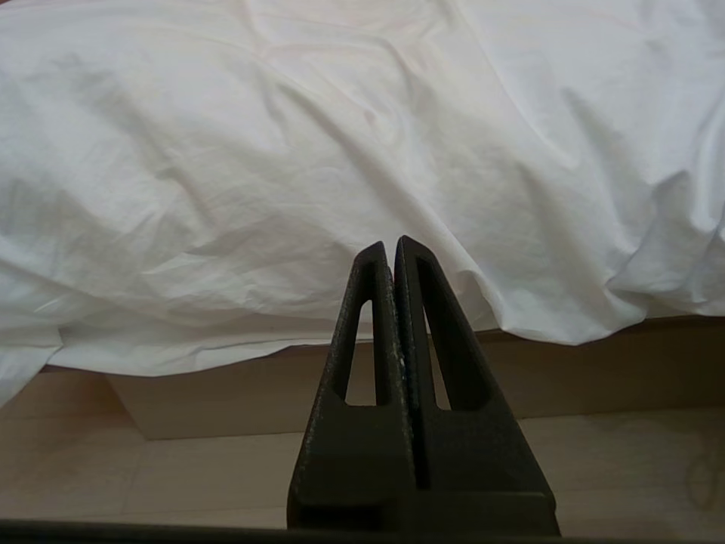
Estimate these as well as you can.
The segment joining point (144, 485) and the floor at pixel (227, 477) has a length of 14.1 cm.
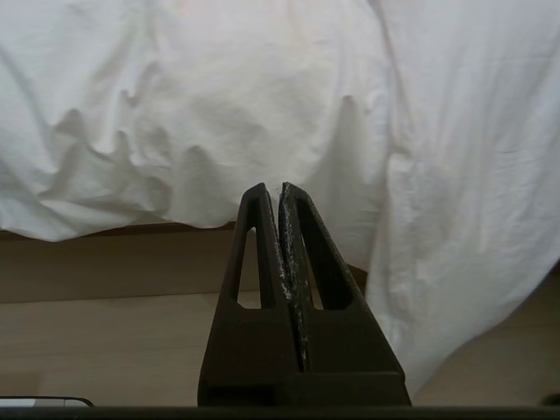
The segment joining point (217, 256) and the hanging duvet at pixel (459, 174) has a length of 49.4 cm.
